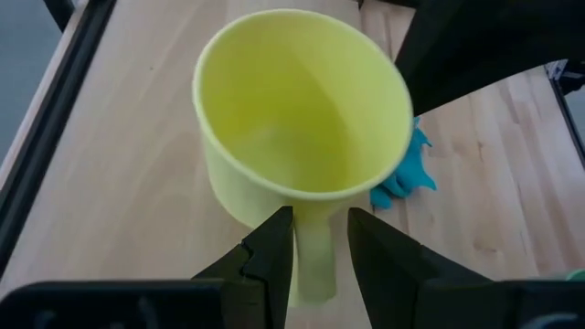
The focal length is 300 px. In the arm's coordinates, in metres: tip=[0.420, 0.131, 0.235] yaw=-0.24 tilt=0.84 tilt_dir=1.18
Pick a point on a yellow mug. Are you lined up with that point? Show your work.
Yellow mug: pixel (302, 99)
Spot straight below the gripper: (322, 218)
Error right in the picture ≈ -0.005 m
Error up in the picture ≈ 0.067 m
Picture right, in the arm's axes = (cos(yaw), sin(yaw)) = (cos(-0.24), sin(-0.24)) = (0.971, -0.238)
Picture up, in the arm's axes = (-sin(yaw), cos(yaw)) = (0.238, 0.971)
Move = error right * picture right + error up * picture up = -0.005 * (0.971, -0.238) + 0.067 * (0.238, 0.971) = (0.011, 0.066) m
Target = tip + move = (0.420, 0.131) + (0.011, 0.066) = (0.431, 0.197) m
Length of the move = sqrt(0.011^2 + 0.066^2) = 0.067 m
Lined up (within 0.02 m)? 0.067 >= 0.02, so no
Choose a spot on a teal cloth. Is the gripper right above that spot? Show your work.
Teal cloth: pixel (409, 177)
Spot straight below the gripper: (322, 218)
Error right in the picture ≈ 0.160 m
Error up in the picture ≈ 0.121 m
Picture right, in the arm's axes = (cos(yaw), sin(yaw)) = (cos(-0.24), sin(-0.24)) = (0.971, -0.238)
Picture up, in the arm's axes = (-sin(yaw), cos(yaw)) = (0.238, 0.971)
Move = error right * picture right + error up * picture up = 0.160 * (0.971, -0.238) + 0.121 * (0.238, 0.971) = (0.184, 0.079) m
Target = tip + move = (0.420, 0.131) + (0.184, 0.079) = (0.604, 0.210) m
Length of the move = sqrt(0.184^2 + 0.079^2) = 0.200 m
Lined up (within 0.02 m)? 0.200 >= 0.02, so no
